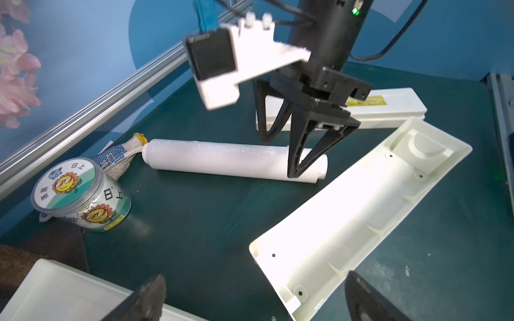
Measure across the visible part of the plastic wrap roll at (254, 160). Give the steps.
Physical size: about 30.8 cm
Endpoints: (142, 150), (327, 167)
Apparent size = sqrt((327 - 142)^2 + (167 - 150)^2) = 186 px
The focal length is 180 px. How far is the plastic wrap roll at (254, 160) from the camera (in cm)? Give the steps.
Distance = focal length * physical size / apparent size = 180 * 30.8 / 186 = 29.8 cm
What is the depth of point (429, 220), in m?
0.270
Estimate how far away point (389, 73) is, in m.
0.465
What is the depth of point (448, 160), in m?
0.271
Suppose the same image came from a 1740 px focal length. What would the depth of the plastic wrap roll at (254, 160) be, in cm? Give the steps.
Distance = focal length * physical size / apparent size = 1740 * 30.8 / 186 = 288.1 cm
